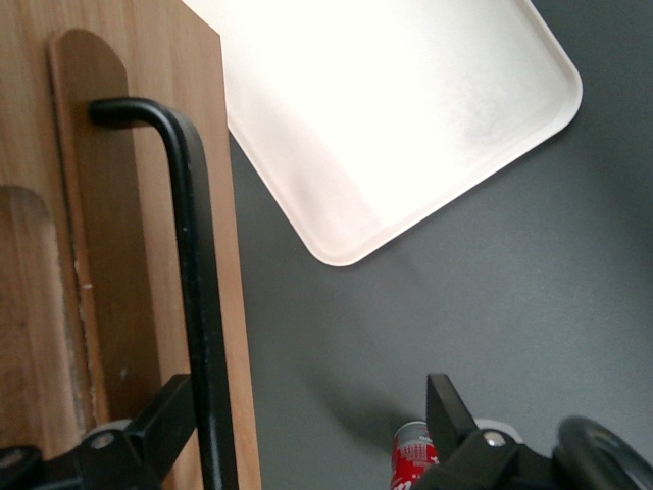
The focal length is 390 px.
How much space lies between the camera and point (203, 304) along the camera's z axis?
0.12m

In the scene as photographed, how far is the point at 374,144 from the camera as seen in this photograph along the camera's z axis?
36.2cm

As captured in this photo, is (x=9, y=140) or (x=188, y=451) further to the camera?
(x=188, y=451)

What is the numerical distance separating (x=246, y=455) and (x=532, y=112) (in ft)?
1.12

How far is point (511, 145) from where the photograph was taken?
34.0cm

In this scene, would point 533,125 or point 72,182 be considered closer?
point 72,182

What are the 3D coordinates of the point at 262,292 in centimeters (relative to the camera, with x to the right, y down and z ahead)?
(-7.0, 4.8, 40.5)

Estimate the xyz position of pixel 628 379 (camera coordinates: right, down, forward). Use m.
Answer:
(0.263, 0.119, 0.345)

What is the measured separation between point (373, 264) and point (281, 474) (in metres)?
0.26

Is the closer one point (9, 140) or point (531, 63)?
point (9, 140)

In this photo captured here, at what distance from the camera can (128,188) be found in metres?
0.15

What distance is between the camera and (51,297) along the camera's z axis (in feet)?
0.40

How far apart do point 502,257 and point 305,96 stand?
235mm

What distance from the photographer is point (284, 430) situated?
41.9cm

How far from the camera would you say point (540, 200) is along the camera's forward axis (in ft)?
1.12

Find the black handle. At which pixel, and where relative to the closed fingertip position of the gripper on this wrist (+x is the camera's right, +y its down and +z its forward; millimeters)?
(199, 307), offset (-31, -34, -34)

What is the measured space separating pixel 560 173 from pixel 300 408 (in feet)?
1.11

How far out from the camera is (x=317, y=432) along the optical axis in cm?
41.2
